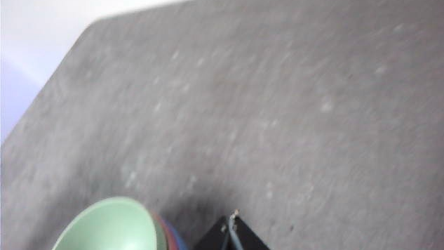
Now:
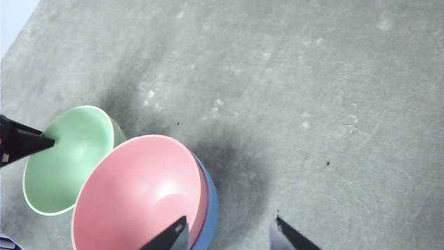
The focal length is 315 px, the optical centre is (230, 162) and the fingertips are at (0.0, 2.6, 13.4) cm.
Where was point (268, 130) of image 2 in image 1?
[237, 201]
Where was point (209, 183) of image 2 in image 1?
[181, 248]
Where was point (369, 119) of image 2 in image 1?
[322, 186]
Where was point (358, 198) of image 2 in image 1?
out of view
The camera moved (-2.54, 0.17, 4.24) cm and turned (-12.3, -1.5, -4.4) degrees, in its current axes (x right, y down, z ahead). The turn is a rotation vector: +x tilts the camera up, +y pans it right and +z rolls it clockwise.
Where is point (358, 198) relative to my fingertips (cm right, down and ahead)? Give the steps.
In image 1: out of view, so can't triangulate
Depth by eye ≈ 32.0 cm
Right of the camera = (x - centre x) × depth / focal length = (358 - 230) × 32.0 / 315 = 13.0 cm
Down from the camera = (y - centre y) × depth / focal length = (198 - 162) × 32.0 / 315 = 3.7 cm
Offset = (right, down, depth) - fingertips = (13.0, 3.7, 32.0) - (0.0, 2.6, 13.4) = (13.0, 1.1, 18.6) cm
Would closing now pinch that exact spot? no
